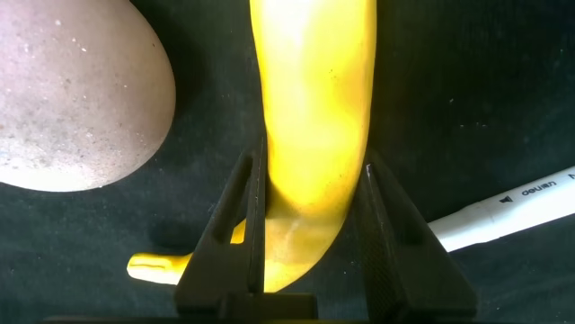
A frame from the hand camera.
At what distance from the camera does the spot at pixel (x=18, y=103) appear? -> Roughly 0.069 meters from the viewpoint.
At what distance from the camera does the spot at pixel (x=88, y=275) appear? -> Roughly 0.183 meters from the viewpoint.
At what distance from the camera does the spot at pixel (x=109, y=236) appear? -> Roughly 0.160 meters from the viewpoint.
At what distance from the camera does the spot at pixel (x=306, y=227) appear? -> Roughly 0.105 meters from the viewpoint.
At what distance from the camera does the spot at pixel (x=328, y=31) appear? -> Roughly 0.070 meters from the viewpoint.
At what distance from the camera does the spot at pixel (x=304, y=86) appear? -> Roughly 0.077 meters from the viewpoint.
